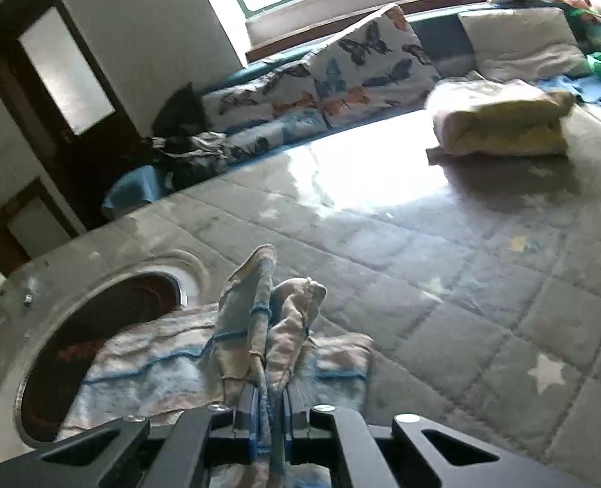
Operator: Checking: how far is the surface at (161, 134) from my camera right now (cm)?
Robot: 196 cm
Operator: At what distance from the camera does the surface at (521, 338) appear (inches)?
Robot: 7 in
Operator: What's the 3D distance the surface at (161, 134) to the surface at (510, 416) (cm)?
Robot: 212 cm
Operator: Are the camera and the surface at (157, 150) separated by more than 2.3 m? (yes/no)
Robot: No
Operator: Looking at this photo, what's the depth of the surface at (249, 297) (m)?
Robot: 0.18 m
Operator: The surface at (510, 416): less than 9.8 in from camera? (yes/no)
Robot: Yes
